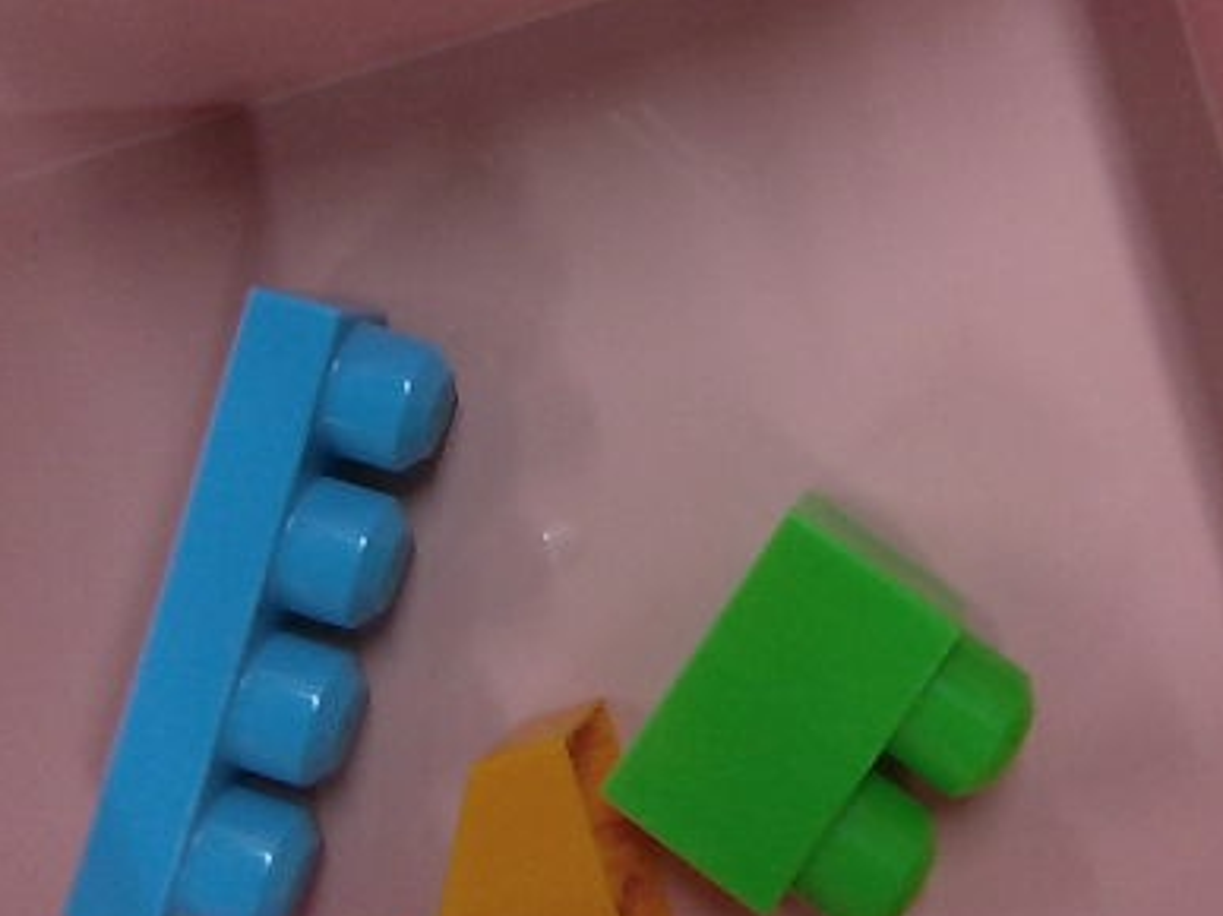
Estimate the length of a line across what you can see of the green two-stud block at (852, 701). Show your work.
Real size ≈ 6.5 cm
Endpoints: (723, 885), (935, 586)
Size in the image = √((935 − 723)² + (885 − 586)²) = 367 px
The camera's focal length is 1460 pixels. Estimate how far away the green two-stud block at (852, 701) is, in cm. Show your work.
Distance from the camera = focal length × real size ÷ size in the image = 1460 × 6.5 ÷ 367 = 25.9 cm
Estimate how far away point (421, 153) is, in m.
0.316
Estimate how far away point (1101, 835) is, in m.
0.283
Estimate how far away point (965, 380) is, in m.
0.294
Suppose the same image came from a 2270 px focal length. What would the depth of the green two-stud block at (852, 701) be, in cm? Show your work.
Distance from the camera = focal length × real size ÷ size in the image = 2270 × 6.5 ÷ 367 = 40.2 cm
